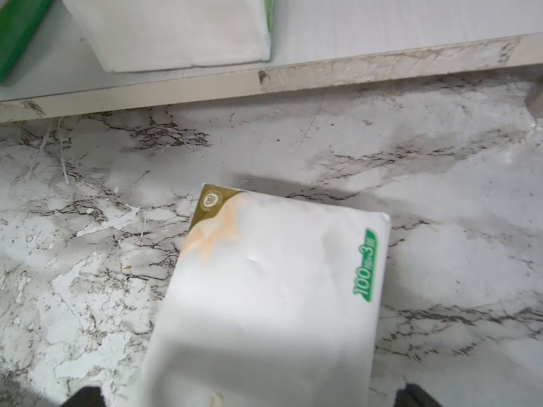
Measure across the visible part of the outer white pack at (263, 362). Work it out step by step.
Actual span ≈ 8.4 cm
Opposite edges: (148, 349), (369, 375)
Span in the image = sqrt((369 - 148)^2 + (375 - 349)^2) = 223 px
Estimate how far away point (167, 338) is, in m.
0.123
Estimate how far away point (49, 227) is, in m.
0.233
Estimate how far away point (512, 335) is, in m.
0.151
